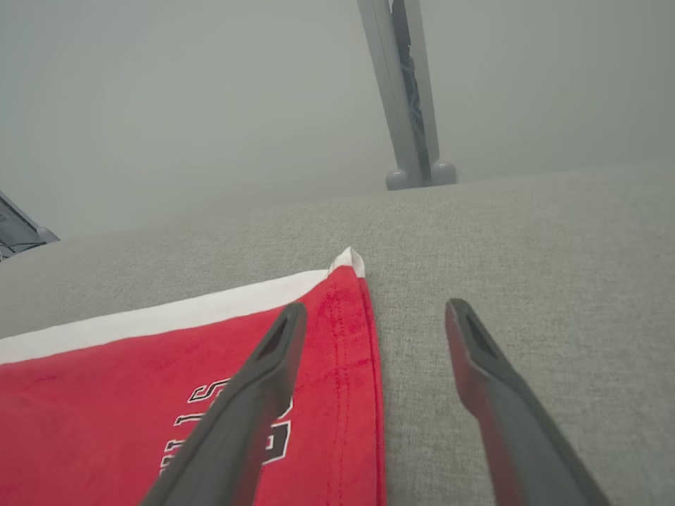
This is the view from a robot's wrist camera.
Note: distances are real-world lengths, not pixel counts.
distance between pixel (131, 143) and pixel (171, 46) - 0.24 metres
pixel (15, 296) / pixel (10, 91) distance - 0.51 metres
range to pixel (476, 228) - 0.24 metres
3D distance between pixel (385, 309) and pixel (476, 228) - 0.09 metres
pixel (10, 91) depth (from camera) - 0.65 metres
pixel (131, 143) or pixel (385, 309) farther away - pixel (131, 143)
farther object (pixel (171, 46) | pixel (15, 296)) - pixel (171, 46)
